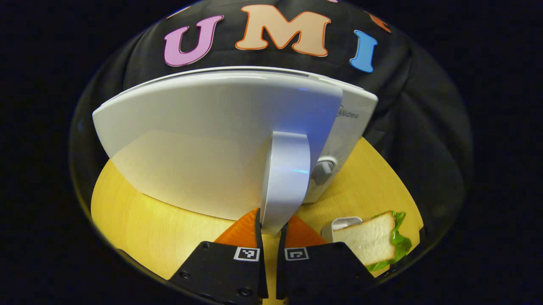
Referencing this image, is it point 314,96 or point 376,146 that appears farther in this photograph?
point 376,146

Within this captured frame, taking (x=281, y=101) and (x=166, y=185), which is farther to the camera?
(x=166, y=185)

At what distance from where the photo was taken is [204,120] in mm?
80

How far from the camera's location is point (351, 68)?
40.2 cm

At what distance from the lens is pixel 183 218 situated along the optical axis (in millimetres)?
205

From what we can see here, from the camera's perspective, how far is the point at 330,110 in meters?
0.073

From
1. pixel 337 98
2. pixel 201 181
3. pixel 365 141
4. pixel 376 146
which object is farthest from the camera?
pixel 376 146

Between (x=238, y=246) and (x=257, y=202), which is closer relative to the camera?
(x=238, y=246)

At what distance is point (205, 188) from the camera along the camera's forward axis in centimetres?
13.7

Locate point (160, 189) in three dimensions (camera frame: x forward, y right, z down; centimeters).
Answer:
(16.1, -18.3, 6.4)

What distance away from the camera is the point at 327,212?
247mm

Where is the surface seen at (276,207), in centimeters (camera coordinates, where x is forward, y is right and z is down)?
(7.6, 0.3, 3.6)

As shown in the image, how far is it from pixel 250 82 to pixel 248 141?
0.044 metres

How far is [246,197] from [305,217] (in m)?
0.164

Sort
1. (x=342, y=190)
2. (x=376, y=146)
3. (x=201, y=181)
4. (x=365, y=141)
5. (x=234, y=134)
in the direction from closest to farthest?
(x=234, y=134) → (x=201, y=181) → (x=342, y=190) → (x=365, y=141) → (x=376, y=146)

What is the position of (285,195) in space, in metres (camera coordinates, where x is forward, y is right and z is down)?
(0.069, 0.008, 0.024)

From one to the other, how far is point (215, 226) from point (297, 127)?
0.246 m

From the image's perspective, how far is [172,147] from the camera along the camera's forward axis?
9.6cm

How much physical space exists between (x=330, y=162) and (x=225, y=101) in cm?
13.5

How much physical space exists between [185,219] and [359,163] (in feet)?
1.673

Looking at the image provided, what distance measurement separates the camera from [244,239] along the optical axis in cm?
8.1

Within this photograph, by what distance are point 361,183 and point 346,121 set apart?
0.961ft

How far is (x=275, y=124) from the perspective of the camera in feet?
0.267
